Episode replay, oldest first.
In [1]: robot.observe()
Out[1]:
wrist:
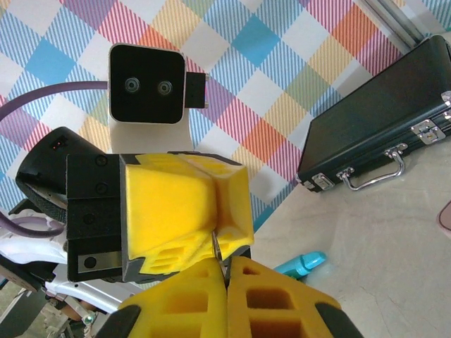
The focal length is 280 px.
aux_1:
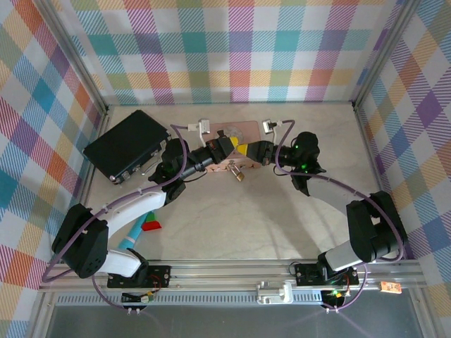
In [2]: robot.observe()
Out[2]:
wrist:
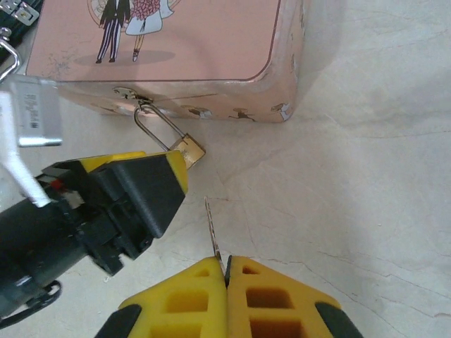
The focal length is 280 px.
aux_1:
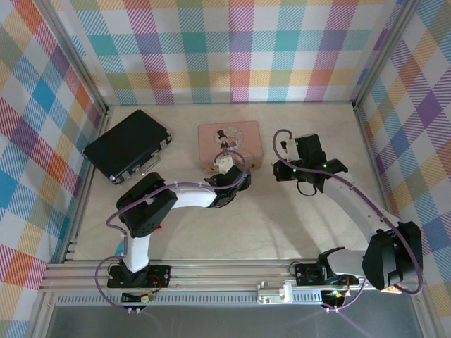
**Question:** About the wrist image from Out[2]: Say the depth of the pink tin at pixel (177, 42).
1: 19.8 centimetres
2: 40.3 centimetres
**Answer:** 1

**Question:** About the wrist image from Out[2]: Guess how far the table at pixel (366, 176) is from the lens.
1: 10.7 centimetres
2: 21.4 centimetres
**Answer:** 2

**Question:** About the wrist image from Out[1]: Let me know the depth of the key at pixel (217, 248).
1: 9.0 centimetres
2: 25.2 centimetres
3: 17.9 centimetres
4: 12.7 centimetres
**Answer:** 1

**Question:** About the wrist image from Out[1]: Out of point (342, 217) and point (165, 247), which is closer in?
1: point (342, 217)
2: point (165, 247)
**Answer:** 2

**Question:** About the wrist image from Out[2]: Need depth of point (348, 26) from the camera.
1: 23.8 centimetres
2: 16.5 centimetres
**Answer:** 1

